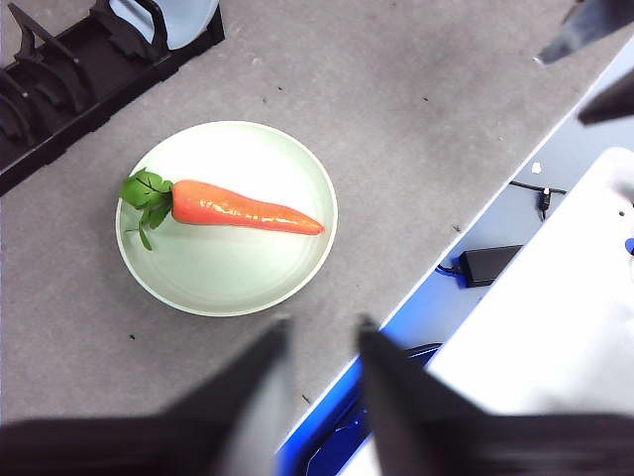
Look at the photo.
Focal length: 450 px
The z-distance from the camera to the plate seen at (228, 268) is 16 inches.
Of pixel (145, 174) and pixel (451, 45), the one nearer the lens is pixel (145, 174).
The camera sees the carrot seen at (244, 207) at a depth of 16 inches.
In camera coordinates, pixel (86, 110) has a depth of 18 inches.
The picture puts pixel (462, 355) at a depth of 15 inches.
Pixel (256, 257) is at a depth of 17 inches.
